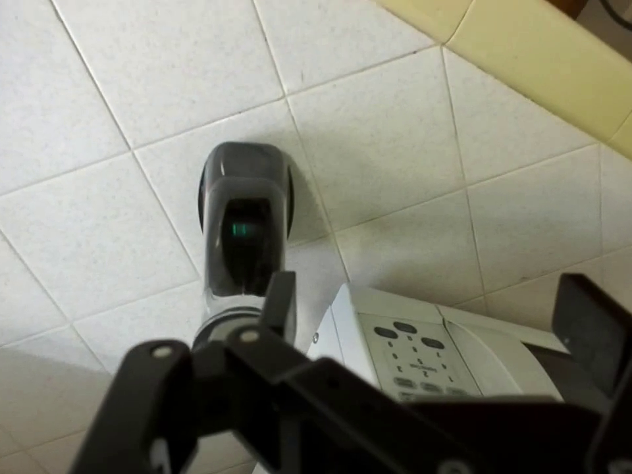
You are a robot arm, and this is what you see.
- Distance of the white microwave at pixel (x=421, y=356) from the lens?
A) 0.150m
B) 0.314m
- B)
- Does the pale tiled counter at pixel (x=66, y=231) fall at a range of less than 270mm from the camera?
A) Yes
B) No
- B)
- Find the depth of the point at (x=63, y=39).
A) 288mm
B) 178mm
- A)
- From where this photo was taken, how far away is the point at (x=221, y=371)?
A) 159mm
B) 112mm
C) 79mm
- B)
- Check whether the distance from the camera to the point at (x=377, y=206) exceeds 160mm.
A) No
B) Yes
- B)
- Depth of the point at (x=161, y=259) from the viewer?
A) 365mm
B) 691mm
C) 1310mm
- A)
